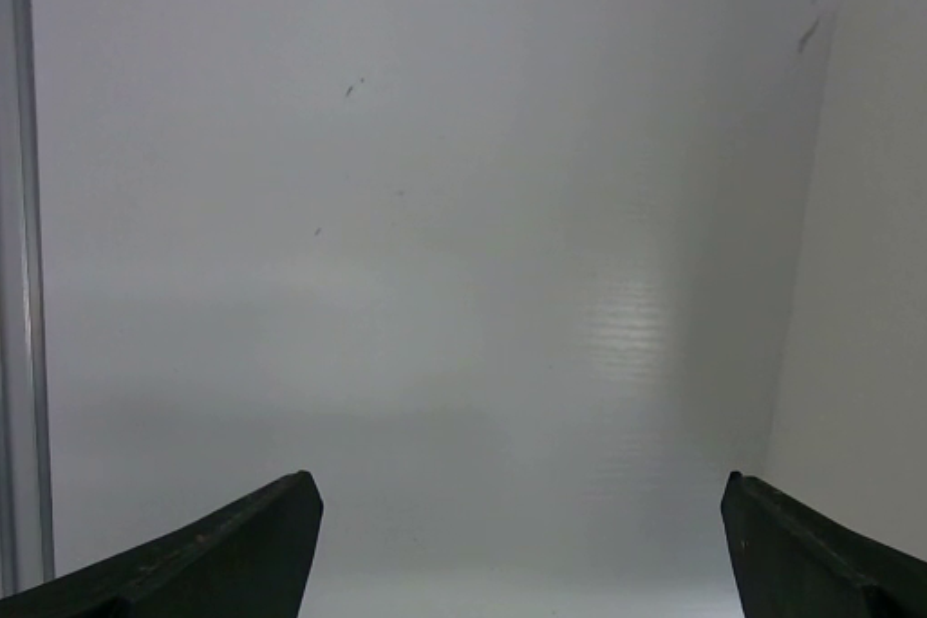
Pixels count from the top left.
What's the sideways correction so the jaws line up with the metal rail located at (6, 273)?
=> left by 23.8 cm
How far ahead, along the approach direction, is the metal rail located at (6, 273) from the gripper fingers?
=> 16.8 cm
